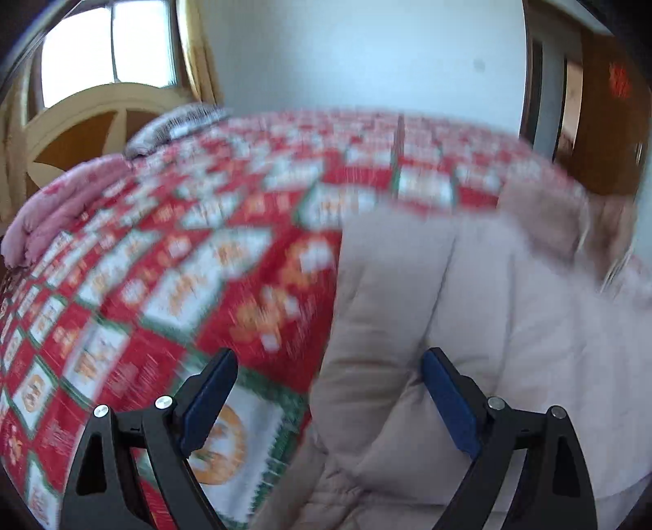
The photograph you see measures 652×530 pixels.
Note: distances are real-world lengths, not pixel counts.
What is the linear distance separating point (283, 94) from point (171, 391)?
219.1 cm

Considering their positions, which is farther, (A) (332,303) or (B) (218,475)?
(A) (332,303)

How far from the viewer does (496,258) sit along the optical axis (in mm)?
147

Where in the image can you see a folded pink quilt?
(61,216)

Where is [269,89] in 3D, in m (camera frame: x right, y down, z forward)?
(-0.488, -1.573, 1.585)

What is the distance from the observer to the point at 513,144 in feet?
1.871

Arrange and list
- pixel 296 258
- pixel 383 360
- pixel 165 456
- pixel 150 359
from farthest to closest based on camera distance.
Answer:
pixel 296 258, pixel 150 359, pixel 383 360, pixel 165 456

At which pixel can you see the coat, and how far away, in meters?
(468,306), 0.126 meters

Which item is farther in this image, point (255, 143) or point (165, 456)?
point (255, 143)

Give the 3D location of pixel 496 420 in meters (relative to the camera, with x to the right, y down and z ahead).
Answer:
(0.051, 0.042, 0.054)

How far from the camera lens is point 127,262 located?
0.236 metres

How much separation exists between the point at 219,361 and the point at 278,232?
16.3cm

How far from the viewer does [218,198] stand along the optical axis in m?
0.323

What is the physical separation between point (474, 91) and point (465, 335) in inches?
83.39

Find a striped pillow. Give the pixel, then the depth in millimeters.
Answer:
(173, 122), 881 millimeters

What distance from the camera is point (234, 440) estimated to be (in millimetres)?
106

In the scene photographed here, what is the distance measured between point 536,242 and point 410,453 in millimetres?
223

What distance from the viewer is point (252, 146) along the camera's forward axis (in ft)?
1.701

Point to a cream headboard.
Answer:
(82, 122)

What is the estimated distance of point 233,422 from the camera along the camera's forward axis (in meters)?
0.114

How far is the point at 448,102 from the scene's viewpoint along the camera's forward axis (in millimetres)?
1383
